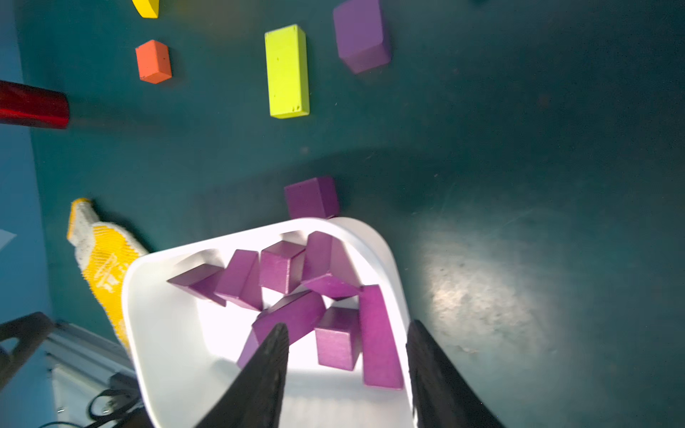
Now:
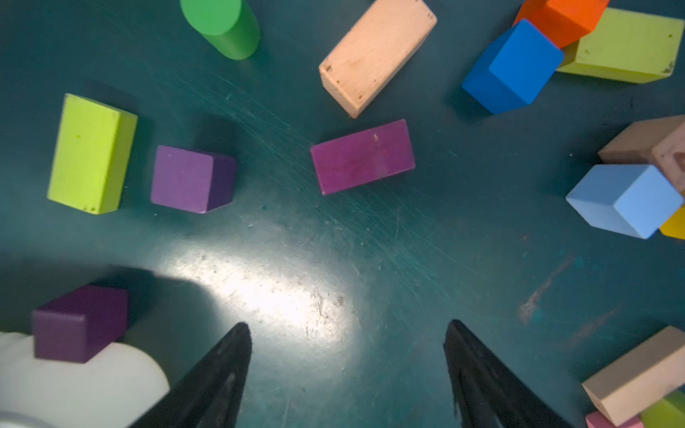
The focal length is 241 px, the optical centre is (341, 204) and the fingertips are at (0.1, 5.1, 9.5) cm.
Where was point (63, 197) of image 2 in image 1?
[278, 108]
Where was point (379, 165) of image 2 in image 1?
out of view
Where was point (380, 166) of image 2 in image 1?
out of view
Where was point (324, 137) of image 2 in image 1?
out of view
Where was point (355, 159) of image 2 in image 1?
out of view
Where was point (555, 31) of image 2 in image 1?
out of view
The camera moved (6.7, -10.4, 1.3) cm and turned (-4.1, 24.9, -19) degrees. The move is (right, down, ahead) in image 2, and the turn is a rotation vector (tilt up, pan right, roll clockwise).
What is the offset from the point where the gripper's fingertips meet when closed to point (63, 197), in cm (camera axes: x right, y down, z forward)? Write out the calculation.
Match in image 1: (278, 108)
Lens distortion: small
With the camera's turn undone = (278, 108) rotated by (4.1, -24.9, 19) degrees = (192, 24)
Parallax in y = 24 - 197 = -173 px
Pixels from centre = 24 - 204 = -180 px
Depth = (focal length * move down - pixels from centre * move ahead) / parallax = (241 * (-10.4) - (-180) * 1.3) / (-173) = (-2506.4 - (-234)) / (-173) = -2272.4 / (-173) = 13.1 cm
Right of the camera: about -15.3 cm
Down from the camera: about -0.3 cm
Offset = (right, down, depth) - fingertips = (-15.3, -0.3, 13.1) - (0.1, 5.1, 9.5) = (-15.4, -5.4, 3.6) cm
Is that point where the fingertips would close? no
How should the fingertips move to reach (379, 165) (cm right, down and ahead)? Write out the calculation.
Match in image 1: out of view, so can't triangulate
Estimated depth: about 14.4 cm
Right of the camera: about 2.2 cm
Down from the camera: about -2.1 cm
Offset = (right, down, depth) - fingertips = (2.2, -2.1, 14.4) - (0.1, 5.1, 9.5) = (2.1, -7.2, 4.9) cm
Is that point where the fingertips would close? no
